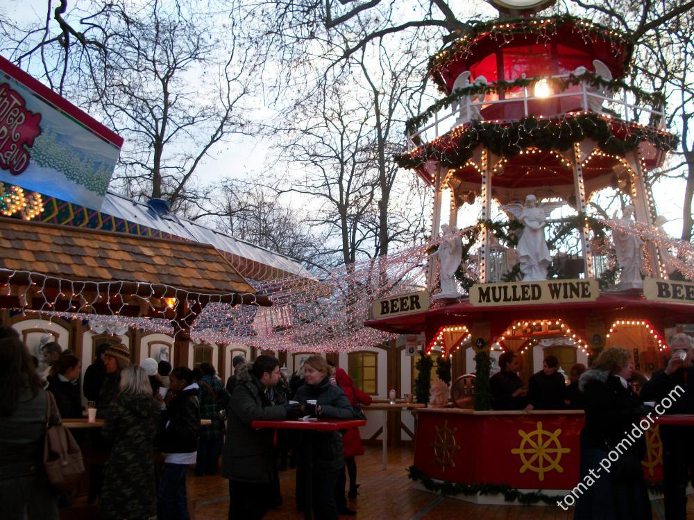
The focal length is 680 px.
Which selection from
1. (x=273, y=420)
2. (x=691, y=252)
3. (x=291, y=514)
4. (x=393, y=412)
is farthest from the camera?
(x=393, y=412)

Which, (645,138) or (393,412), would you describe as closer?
(645,138)

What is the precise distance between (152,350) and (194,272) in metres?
9.76

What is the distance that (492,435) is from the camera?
956 cm

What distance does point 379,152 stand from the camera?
23047mm

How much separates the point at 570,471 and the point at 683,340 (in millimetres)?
2645

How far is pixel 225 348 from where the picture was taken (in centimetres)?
1956

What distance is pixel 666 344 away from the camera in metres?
10.8

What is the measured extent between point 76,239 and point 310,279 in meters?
4.77

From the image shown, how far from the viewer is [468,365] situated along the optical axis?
16672 millimetres

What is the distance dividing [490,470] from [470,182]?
19.4 feet

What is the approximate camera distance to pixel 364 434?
55.6 feet

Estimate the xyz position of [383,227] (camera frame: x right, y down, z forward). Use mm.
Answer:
(1201, -1064, 22578)

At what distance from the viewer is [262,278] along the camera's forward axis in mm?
17984

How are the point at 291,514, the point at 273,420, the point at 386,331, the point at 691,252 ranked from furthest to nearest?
the point at 386,331, the point at 691,252, the point at 291,514, the point at 273,420

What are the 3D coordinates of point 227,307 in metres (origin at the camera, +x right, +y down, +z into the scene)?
(-2.78, 1.10, 15.91)

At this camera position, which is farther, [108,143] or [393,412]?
[393,412]

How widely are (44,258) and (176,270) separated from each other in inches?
52.2

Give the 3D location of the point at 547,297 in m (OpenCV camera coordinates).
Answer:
(2.78, 0.53, 9.51)

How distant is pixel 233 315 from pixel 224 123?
12.6 metres

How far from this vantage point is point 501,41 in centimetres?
1210

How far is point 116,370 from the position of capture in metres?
7.27

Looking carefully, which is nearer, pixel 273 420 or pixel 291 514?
pixel 273 420
